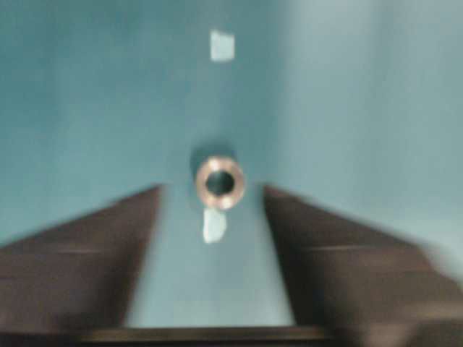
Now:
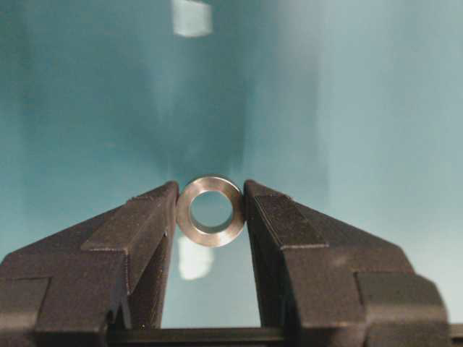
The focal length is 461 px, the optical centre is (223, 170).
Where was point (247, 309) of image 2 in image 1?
[254, 267]
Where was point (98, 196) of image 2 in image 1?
[141, 174]
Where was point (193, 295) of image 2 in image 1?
[211, 254]
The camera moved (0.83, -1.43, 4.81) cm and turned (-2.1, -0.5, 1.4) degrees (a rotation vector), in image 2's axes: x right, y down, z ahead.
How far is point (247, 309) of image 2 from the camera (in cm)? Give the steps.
Match in image 1: (254, 267)
Lens distortion: small
Without the rotation = (254, 267) rotated by (2.1, 0.5, -1.4) degrees = (260, 249)
Disparity in y = 249 − 309 = -60 px
Pixels from centre = 249 − 170 = 79 px
Depth = (focal length × move down − pixels from centre × move ahead) / disparity = (461 × (-1.43) − 79 × 4.81) / (-60) = (-659.23 − 379.99) / (-60) = -1039.22 / (-60) = 17.3 cm
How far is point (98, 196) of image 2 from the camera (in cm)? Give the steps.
Match in image 1: (141, 174)
Lens distortion: small
Without the rotation = (141, 174) rotated by (2.1, 0.5, -1.4) degrees = (145, 159)
Disparity in x = 145 − 98 = 47 px
Pixels from centre = 145 − 223 = -78 px
Depth = (focal length × move right − pixels from centre × move ahead) / disparity = (461 × 0.83 − (-78) × 4.81) / 47 = (382.63 − (-375.18)) / 47 = 757.81 / 47 = 16.1 cm
